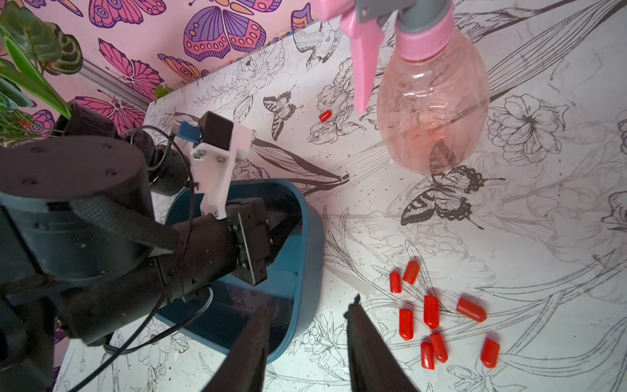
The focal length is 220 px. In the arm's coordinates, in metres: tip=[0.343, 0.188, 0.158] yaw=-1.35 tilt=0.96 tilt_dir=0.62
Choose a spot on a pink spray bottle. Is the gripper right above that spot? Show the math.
Pink spray bottle: at (430, 112)
Spot straight below the gripper: (383, 302)
Gap right in the picture ≈ 0.067 m
Gap up in the picture ≈ 0.118 m
Picture right, in the arm's axes = (cos(yaw), sin(yaw)) = (cos(-1.35), sin(-1.35)) = (0.219, -0.976)
Picture up, in the arm's axes = (-sin(yaw), cos(yaw)) = (0.976, 0.219)
Move = gap right × picture right + gap up × picture up = 0.067 × (0.219, -0.976) + 0.118 × (0.976, 0.219) = (0.130, -0.040) m
Target = tip + move = (0.343, 0.188) + (0.130, -0.040) = (0.473, 0.148) m
Length of the move = √(0.130² + (-0.040)²) = 0.136 m
Lined up (within 0.02 m)? 0.136 ≥ 0.02, so no
